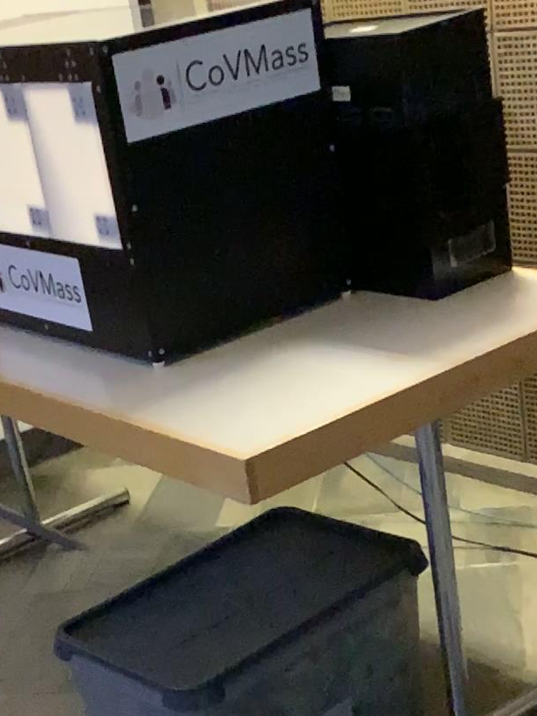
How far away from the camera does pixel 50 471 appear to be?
3730 mm

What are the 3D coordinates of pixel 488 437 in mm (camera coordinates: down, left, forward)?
(200, -546, 3456)

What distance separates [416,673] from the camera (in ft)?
8.00

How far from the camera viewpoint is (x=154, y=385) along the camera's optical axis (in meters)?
2.16

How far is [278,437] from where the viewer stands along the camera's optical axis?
188 centimetres

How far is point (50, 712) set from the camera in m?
2.67

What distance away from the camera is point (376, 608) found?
7.66 feet

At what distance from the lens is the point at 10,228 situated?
8.00 ft

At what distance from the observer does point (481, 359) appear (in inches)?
82.7

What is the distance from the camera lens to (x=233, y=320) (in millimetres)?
2326
